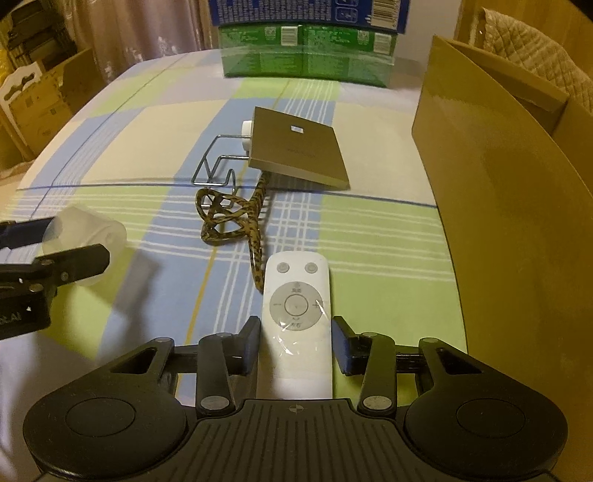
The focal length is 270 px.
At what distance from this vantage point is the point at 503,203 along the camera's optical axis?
0.400 ft

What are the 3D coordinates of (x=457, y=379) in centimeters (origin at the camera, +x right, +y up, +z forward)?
(4.4, -3.3, 6.1)

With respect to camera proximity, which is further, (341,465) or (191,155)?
(191,155)

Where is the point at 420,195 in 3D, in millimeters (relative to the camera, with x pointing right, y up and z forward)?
(115, 56, 233)

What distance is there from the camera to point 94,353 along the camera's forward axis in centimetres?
15.5

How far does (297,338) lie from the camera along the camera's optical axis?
0.14 meters

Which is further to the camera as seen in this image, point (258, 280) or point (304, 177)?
point (304, 177)

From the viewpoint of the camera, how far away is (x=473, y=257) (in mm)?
159

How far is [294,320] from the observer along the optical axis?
0.14 metres

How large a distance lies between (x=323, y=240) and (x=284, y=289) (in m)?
0.07

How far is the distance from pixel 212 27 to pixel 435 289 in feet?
4.74

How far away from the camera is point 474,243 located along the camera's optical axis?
157 millimetres

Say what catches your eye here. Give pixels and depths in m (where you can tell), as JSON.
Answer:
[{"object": "braided cord", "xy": [237, 223]}, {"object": "flat tan box", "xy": [298, 148], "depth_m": 0.230}, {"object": "wire rack", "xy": [215, 167]}, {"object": "white remote", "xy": [297, 315], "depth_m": 0.143}, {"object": "open cardboard box", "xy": [512, 193], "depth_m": 0.113}]

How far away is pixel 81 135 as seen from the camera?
0.32 metres

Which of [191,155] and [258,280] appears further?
[191,155]

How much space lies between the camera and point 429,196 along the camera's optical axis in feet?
0.76

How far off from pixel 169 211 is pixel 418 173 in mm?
239

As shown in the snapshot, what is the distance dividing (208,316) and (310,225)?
0.10 metres
